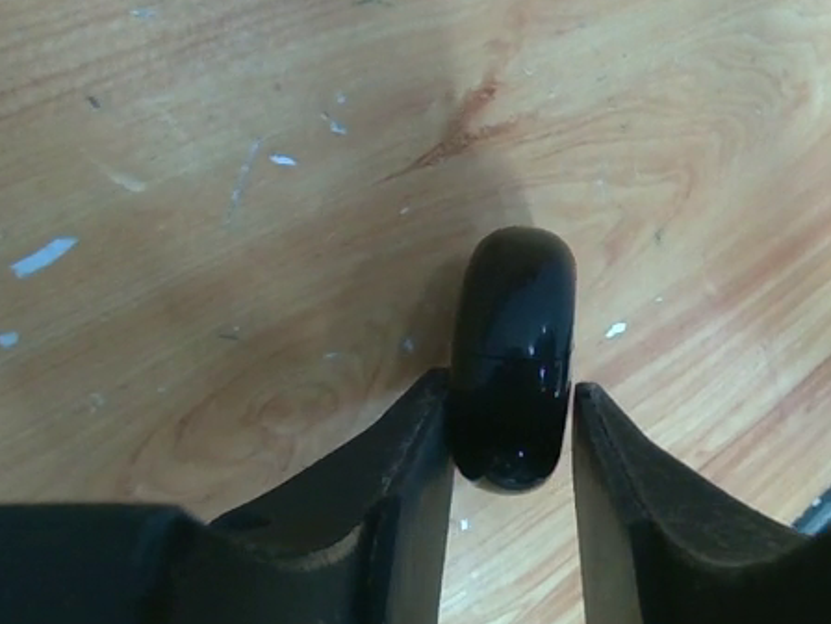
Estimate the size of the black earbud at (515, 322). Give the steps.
True span ≈ 4.6 cm
Endpoints: (500, 489), (524, 230)
Span in the image = √((524 − 500)² + (489 − 230)²) = 260 px
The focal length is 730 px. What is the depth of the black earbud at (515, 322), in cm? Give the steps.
Depth = focal length × true span / span in the image = 730 × 4.6 / 260 = 12.9 cm
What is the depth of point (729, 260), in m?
0.205
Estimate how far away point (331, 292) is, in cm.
13.4
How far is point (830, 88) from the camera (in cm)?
20.8
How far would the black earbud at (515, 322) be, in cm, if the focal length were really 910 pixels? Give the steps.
Depth = focal length × true span / span in the image = 910 × 4.6 / 260 = 16.1 cm
